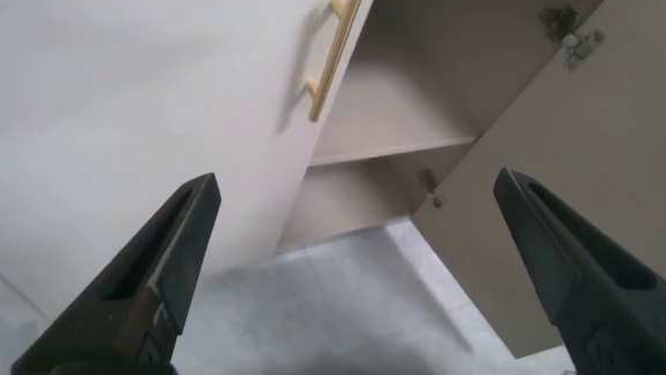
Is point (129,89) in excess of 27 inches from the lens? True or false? false
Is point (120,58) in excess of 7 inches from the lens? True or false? true
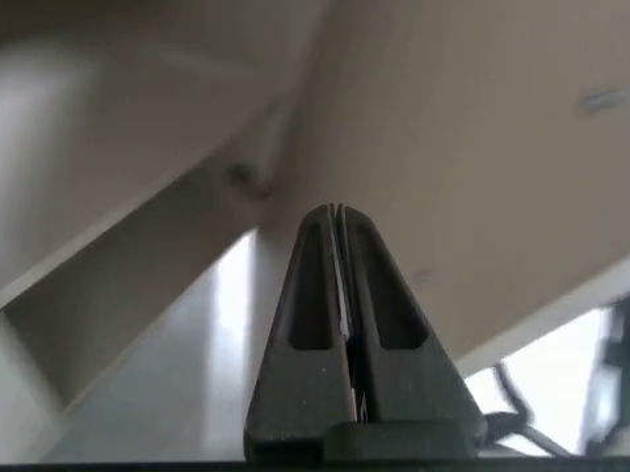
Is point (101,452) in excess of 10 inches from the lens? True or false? true
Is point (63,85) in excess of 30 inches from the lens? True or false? false
